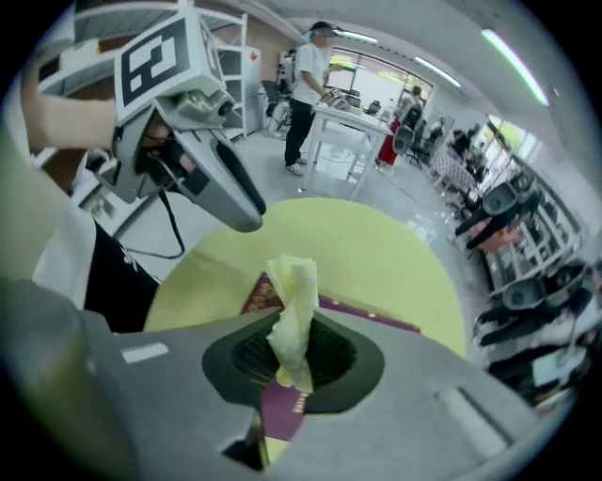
depth reading for the point at 392,177 ... 206 cm
depth reading for the point at 308,208 ... 27 cm
depth reading for the point at 389,169 ... 220 cm
